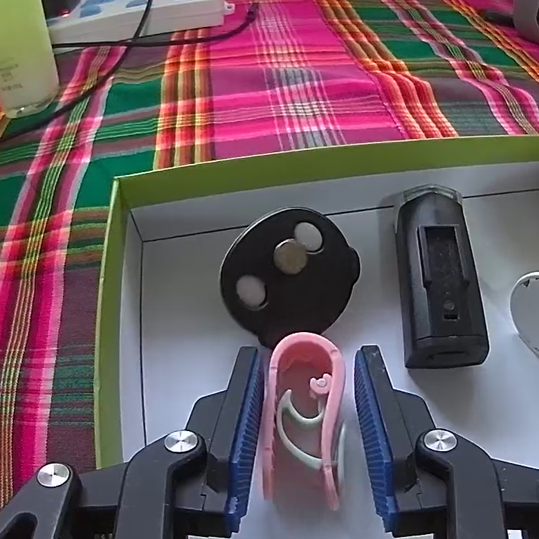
Question: To set a sponge in the same half of the image as the part of the green-rimmed white tray @ (111, 266), should the robot put it in the left or right half?
Answer: Left.

Question: If the picture loses rows of pixels from its top, does the pink clip outlast the black disc?
Answer: Yes.

Question: Which way should the black holder @ (436, 286) slide to get closer to the centre of the photo, left or right?
Answer: Left.

Question: Scanning this image left to right, as in English, would you reach the green-rimmed white tray @ (111, 266) after or before the centre?
Answer: Before.

Question: If the screen darkens row by row starting at the bottom, which of the black disc or the pink clip goes dark first?
Answer: The pink clip.

